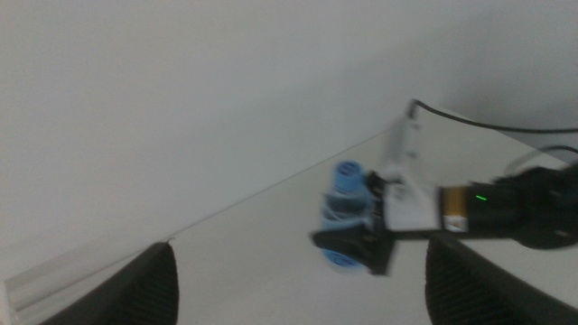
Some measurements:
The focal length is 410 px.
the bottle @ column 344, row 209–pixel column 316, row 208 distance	25 centimeters
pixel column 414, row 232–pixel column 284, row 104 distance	35 centimeters
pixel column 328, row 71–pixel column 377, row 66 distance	11 centimeters
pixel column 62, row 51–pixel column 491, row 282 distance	51 centimeters
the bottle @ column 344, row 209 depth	44 centimeters
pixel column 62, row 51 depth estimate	47 centimeters
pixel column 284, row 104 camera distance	68 centimeters
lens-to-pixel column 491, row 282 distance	9 centimeters
